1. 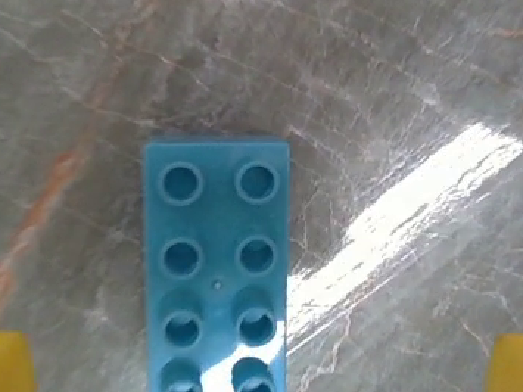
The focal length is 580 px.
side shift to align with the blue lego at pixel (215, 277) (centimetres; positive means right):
-0.9
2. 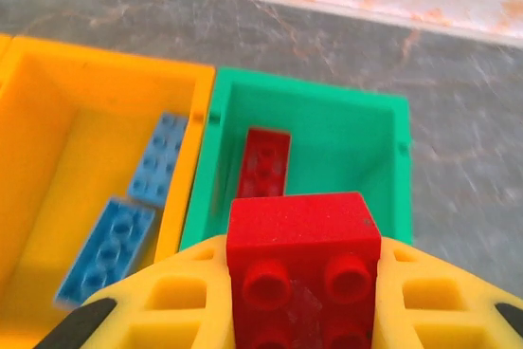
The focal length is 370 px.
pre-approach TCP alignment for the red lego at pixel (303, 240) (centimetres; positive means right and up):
+0.0, +1.9
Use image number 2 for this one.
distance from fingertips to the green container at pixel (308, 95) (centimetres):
14.4
